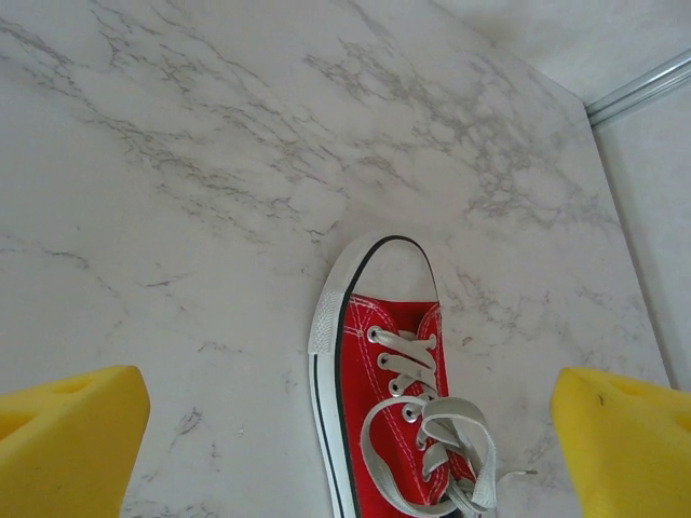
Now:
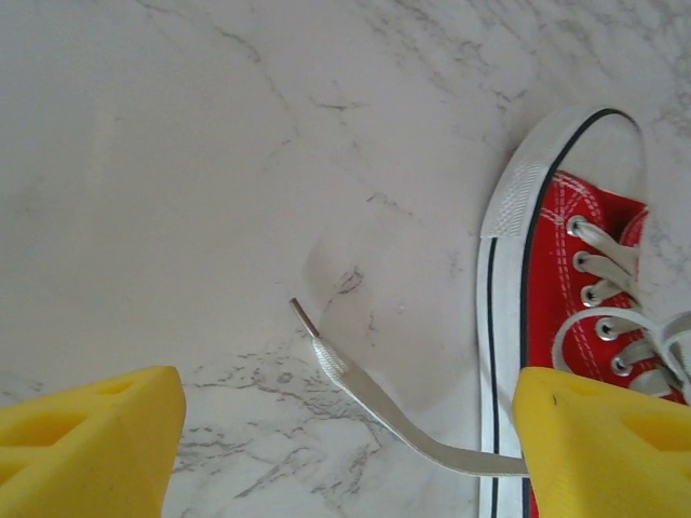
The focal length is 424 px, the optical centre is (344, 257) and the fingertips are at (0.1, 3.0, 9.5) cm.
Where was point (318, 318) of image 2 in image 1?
[162, 461]
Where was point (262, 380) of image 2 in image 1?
out of view
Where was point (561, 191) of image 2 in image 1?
[357, 310]
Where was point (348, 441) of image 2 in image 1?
out of view
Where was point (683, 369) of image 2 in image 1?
[458, 439]
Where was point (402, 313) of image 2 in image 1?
[242, 435]
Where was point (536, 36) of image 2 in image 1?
[340, 177]
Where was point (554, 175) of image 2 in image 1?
[349, 298]
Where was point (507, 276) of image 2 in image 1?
[327, 385]
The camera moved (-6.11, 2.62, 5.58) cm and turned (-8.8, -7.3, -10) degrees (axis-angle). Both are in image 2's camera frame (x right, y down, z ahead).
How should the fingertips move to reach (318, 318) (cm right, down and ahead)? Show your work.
In image 1: (162, 461)
Lens distortion: small
Without the rotation = (162, 461) rotated by (8.8, 7.3, 10) degrees = (207, 352)
Parallax in x = 207 - 318 = -111 px
Pixels from centre = 207 - 344 = -137 px
Depth = (focal length * move right - pixels from centre * move ahead) / parallax = (424 * (-6.11) - (-137) * 5.58) / (-111) = (-2590.64 - (-764.46)) / (-111) = -1826.18 / (-111) = 16.5 cm
Right of the camera = (x - centre x) * depth / focal length = (318 - 344) * 16.5 / 424 = -1.0 cm
Down from the camera = (y - centre y) * depth / focal length = (318 - 257) * 16.5 / 424 = 2.4 cm
From the fingertips = (right, down, depth) - fingertips = (-1.0, 2.4, 16.5) - (0.1, 3.0, 9.5) = (-1.1, -0.6, 7.0) cm
If I closed now, would that point be between the fingertips? no
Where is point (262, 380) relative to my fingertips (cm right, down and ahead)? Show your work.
In image 1: out of view, so can't triangulate
Estimated depth ~ 14.8 cm
Right of the camera = (x - centre x) * depth / focal length = (262 - 344) * 14.8 / 424 = -2.9 cm
Down from the camera = (y - centre y) * depth / focal length = (380 - 257) * 14.8 / 424 = 4.3 cm
From the fingertips = (right, down, depth) - fingertips = (-2.9, 4.3, 14.8) - (0.1, 3.0, 9.5) = (-3.0, 1.3, 5.3) cm
If I closed now, would that point be between the fingertips? no
